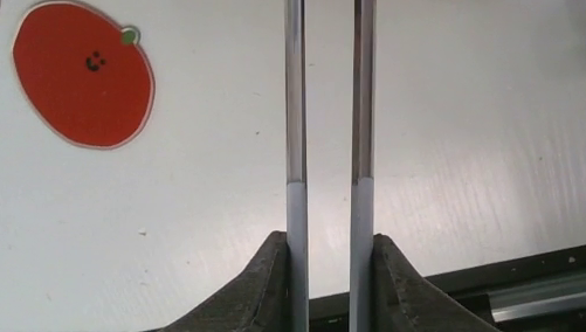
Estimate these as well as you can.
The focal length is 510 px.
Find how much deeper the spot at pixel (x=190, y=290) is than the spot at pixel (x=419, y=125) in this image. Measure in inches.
2.6 inches
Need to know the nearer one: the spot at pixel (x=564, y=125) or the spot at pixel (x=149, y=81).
The spot at pixel (x=564, y=125)
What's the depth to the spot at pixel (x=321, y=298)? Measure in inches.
12.5 inches
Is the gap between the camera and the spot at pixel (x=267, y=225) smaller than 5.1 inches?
No
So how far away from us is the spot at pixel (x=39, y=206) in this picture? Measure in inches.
13.5 inches
